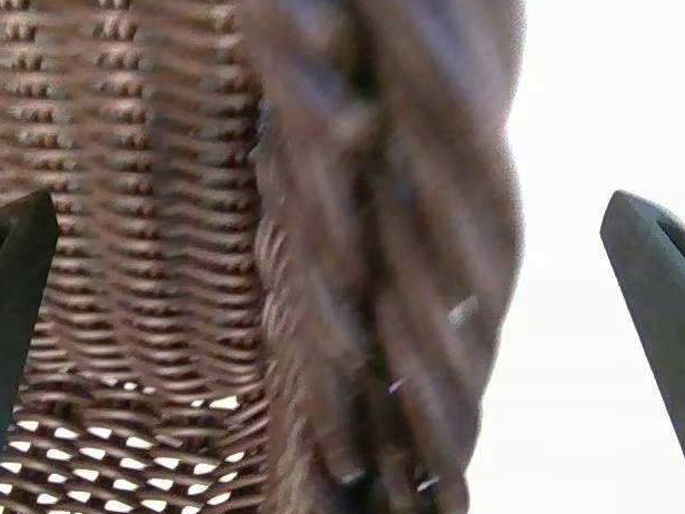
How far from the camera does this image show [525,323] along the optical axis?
0.25 metres

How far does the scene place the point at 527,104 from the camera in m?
0.21

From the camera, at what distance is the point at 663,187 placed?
0.22 meters

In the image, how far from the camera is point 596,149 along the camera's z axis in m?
0.21

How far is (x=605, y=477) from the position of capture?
26.2 cm
